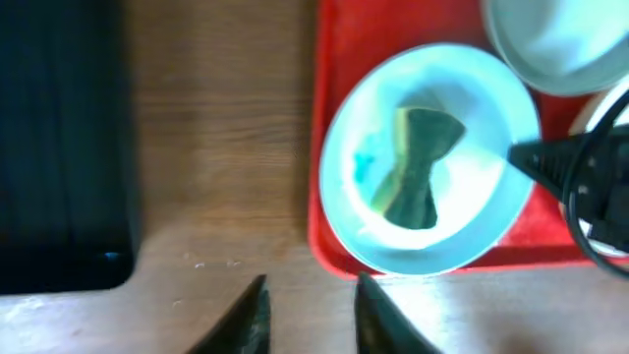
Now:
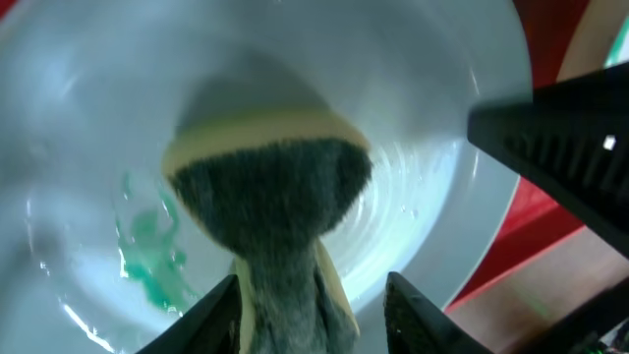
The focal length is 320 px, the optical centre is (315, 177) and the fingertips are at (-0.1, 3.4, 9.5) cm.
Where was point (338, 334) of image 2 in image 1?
[434, 212]
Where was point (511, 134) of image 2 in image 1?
[529, 157]
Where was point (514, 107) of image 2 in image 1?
[532, 145]
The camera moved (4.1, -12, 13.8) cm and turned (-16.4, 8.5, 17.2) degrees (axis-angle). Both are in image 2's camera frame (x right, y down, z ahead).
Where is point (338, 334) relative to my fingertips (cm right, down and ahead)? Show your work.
Match in image 1: (434, 212)
Lens distortion: small
With the camera's turn undone = (434, 212) rotated by (16.4, -8.5, -17.2) degrees = (376, 92)
Parallax in y = 92 - 334 = -242 px
Pixels from centre = 92 - 177 = -85 px
Depth = (focal length * move down - pixels from centre * move ahead) / parallax = (320 * (-12) - (-85) * 13.8) / (-242) = (-3840 - (-1173)) / (-242) = -2667 / (-242) = 11.0 cm
Right of the camera = (x - centre x) * depth / focal length = (338 - 315) * 11.0 / 320 = 0.8 cm
Down from the camera = (y - centre y) * depth / focal length = (334 - 177) * 11.0 / 320 = 5.4 cm
Offset = (right, down, depth) - fingertips = (0.8, 5.4, 11.0) - (-0.1, 3.4, 9.5) = (0.9, 2.0, 1.5) cm
Would the fingertips close on that exact spot? no
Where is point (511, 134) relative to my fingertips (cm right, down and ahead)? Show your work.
Match in image 1: (529, 157)
Lens distortion: small
With the camera's turn undone = (529, 157) rotated by (16.4, -8.5, -17.2) degrees = (453, 10)
Parallax in y = 10 - 134 = -124 px
Pixels from centre = 10 - 177 = -167 px
Depth = (focal length * move down - pixels from centre * move ahead) / parallax = (320 * (-12) - (-167) * 13.8) / (-124) = (-3840 - (-2304.6)) / (-124) = -1535.4 / (-124) = 12.4 cm
Right of the camera = (x - centre x) * depth / focal length = (511 - 315) * 12.4 / 320 = 7.6 cm
Down from the camera = (y - centre y) * depth / focal length = (134 - 177) * 12.4 / 320 = -1.7 cm
Offset = (right, down, depth) - fingertips = (7.6, -1.7, 12.4) - (-0.1, 3.4, 9.5) = (7.7, -5.1, 2.9) cm
Would the fingertips close on that exact spot? no
